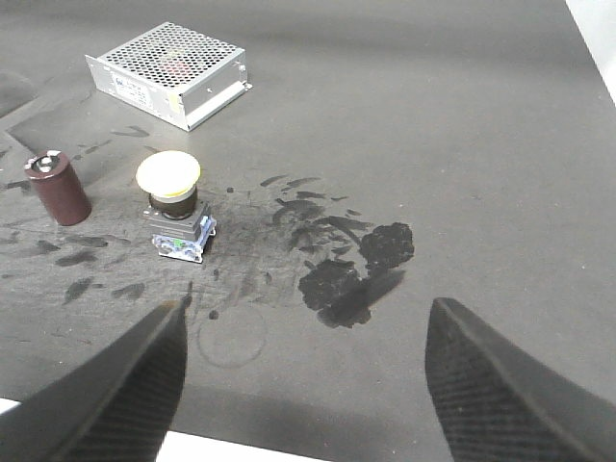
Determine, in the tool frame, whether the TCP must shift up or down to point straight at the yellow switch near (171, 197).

Down.

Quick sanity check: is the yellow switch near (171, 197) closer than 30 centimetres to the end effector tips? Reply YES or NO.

YES.

